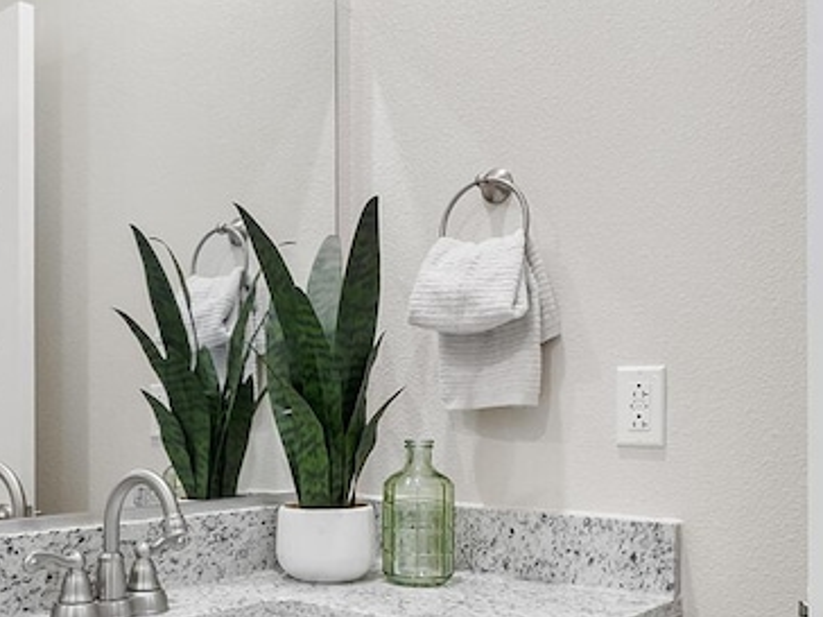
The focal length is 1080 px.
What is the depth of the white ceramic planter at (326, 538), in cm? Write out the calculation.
Endpoints: (275, 543), (378, 543)
Physical size ≈ 15.1 cm
Apparent size = 378 − 275 = 103 px
Distance from the camera = focal length × physical size ÷ apparent size = 1080 × 15.1 ÷ 103 = 158.3 cm
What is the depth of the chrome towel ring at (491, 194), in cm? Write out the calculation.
Endpoints: (440, 219), (530, 218)
Physical size ≈ 13.8 cm
Apparent size = √((530 − 440)² + (219 − 218)²) = 90 px
Distance from the camera = focal length × physical size ÷ apparent size = 1080 × 13.8 ÷ 90 = 165.6 cm
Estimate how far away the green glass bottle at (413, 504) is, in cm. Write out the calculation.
Endpoints: (418, 439), (417, 588)
Physical size ≈ 21.6 cm
Apparent size = √((418 − 417)² + (588 − 439)²) = 149 px
Distance from the camera = focal length × physical size ÷ apparent size = 1080 × 21.6 ÷ 149 = 156.6 cm
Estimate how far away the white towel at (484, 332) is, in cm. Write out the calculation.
Endpoints: (484, 237), (484, 411)
Physical size ≈ 25.8 cm
Apparent size = 411 − 237 = 174 px
Distance from the camera = focal length × physical size ÷ apparent size = 1080 × 25.8 ÷ 174 = 160.1 cm
